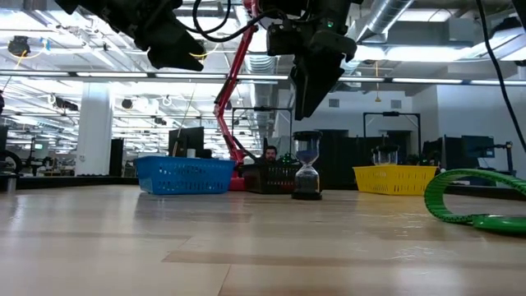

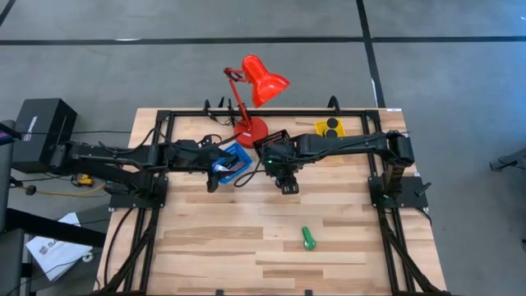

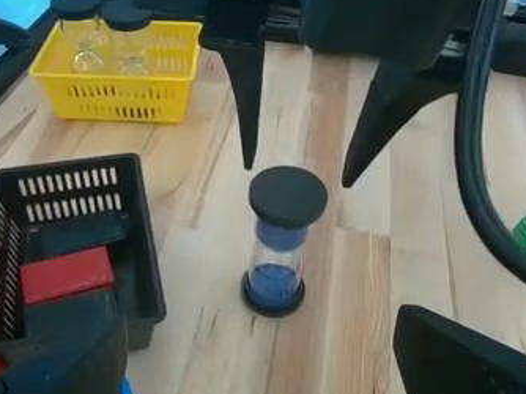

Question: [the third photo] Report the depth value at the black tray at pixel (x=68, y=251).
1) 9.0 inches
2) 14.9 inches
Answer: 2) 14.9 inches

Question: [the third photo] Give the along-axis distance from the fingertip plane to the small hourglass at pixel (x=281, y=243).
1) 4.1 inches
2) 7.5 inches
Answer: 2) 7.5 inches

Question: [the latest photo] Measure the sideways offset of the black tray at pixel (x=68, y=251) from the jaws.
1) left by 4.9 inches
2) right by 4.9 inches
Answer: 1) left by 4.9 inches

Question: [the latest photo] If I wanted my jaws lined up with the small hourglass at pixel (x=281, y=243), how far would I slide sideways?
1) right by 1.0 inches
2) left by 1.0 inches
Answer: 1) right by 1.0 inches

